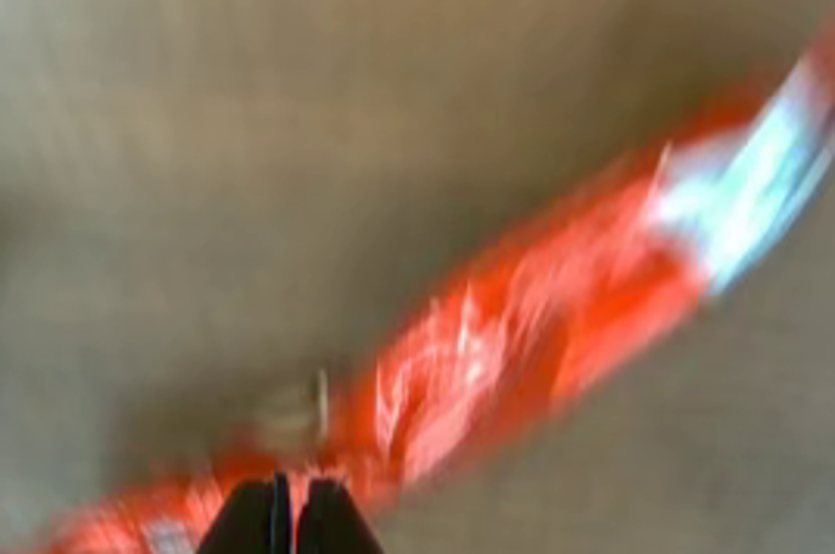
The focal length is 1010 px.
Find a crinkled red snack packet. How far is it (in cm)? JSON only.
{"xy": [565, 300], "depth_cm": 15.6}
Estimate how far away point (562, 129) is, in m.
0.159
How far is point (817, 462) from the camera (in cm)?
16.0
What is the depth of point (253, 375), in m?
0.173
